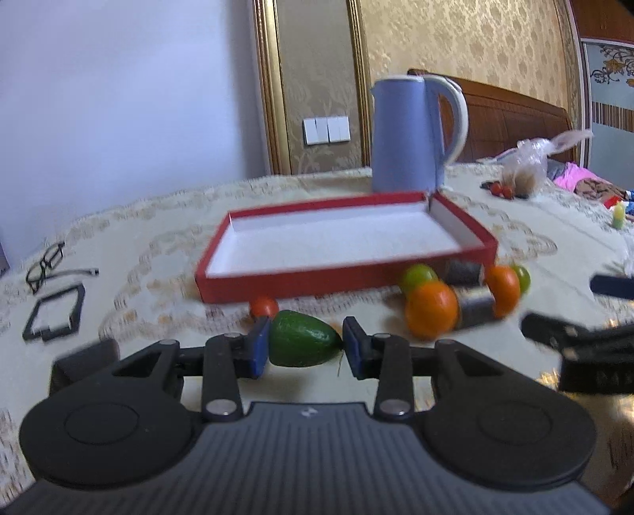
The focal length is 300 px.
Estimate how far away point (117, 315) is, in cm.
26.6
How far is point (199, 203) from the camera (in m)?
0.609
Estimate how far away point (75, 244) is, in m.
0.485
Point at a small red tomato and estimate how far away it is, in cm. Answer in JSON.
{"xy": [264, 306], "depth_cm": 23.8}
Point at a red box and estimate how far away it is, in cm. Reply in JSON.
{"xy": [340, 275], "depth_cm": 26.6}
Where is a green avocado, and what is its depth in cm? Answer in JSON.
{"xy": [302, 338], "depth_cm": 13.8}
